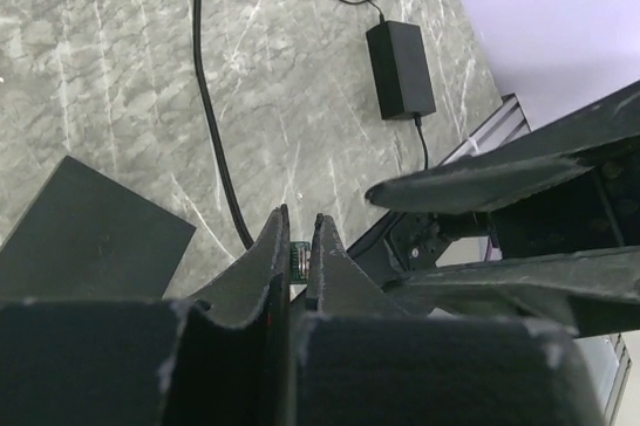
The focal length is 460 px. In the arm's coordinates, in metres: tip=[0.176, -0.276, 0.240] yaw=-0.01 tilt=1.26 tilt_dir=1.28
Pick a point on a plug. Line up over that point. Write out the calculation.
Plug: at (295, 260)
Where the gripper would land: (116, 258)
Offset right in the image ~ -0.029 m (as if seen from straight overhead; perspective puts the point's pixel right of the landing spot)
Offset up in the image ~ -0.015 m
Image right, in the arm's axes = (cos(yaw), sin(yaw)) = (cos(-0.01), sin(-0.01)) = (1.000, -0.010)
Image up, in the arm's axes = (-sin(yaw), cos(yaw)) = (0.010, 1.000)
Move = offset right * image right + offset up * image up = -0.029 * (1.000, -0.010) + (-0.015) * (0.010, 1.000) = (-0.029, -0.015) m
Goal = tip + move = (0.176, -0.276) + (-0.029, -0.015) = (0.147, -0.291) m
Length of the move = sqrt((-0.029)**2 + (-0.015)**2) = 0.033 m
Already lined up (within 0.02 m)? 0.033 >= 0.02, so no
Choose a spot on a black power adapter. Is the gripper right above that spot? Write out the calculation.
Black power adapter: at (401, 69)
Where the gripper would land: (116, 258)
Offset right in the image ~ 0.260 m
Offset up in the image ~ 0.219 m
Image right, in the arm's axes = (cos(yaw), sin(yaw)) = (cos(-0.01), sin(-0.01)) = (1.000, -0.010)
Image up, in the arm's axes = (-sin(yaw), cos(yaw)) = (0.010, 1.000)
Move = offset right * image right + offset up * image up = 0.260 * (1.000, -0.010) + 0.219 * (0.010, 1.000) = (0.262, 0.216) m
Goal = tip + move = (0.176, -0.276) + (0.262, 0.216) = (0.438, -0.060) m
Length of the move = sqrt(0.262**2 + 0.216**2) = 0.340 m
Lined up (within 0.02 m)? 0.340 >= 0.02, so no
